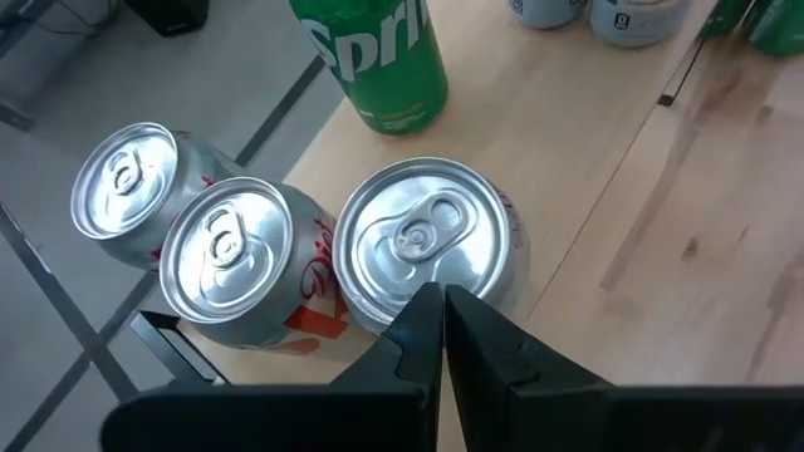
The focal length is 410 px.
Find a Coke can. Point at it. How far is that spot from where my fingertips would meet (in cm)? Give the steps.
Where the fingertips would meet: pixel (443, 300), depth ≈ 11.0 cm
Coke can: pixel (148, 168), depth ≈ 16.8 cm
Forward = object depth - fingertip depth = 16.8 - 11.0 = 5.8 cm
Right of the fingertips ≈ -11.7 cm
Down from the fingertips ≈ -4.4 cm
Distance = √(forward² + right² + down²) = √(5.8² + (-11.7)² + (-4.4)²) = 13.8 cm
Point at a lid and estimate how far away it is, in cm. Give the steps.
Position in the image: (123, 180)
Edges: (74, 222), (173, 139)
Size in the image = √((173 - 74)² + (222 - 139)²) = 129 px
True size ≈ 5.3 cm
Depth = focal length · true size / size in the image = 410 · 5.3 / 129 = 16.8 cm
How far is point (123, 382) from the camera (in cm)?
143.1
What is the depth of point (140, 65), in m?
2.005
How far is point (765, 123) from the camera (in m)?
0.358
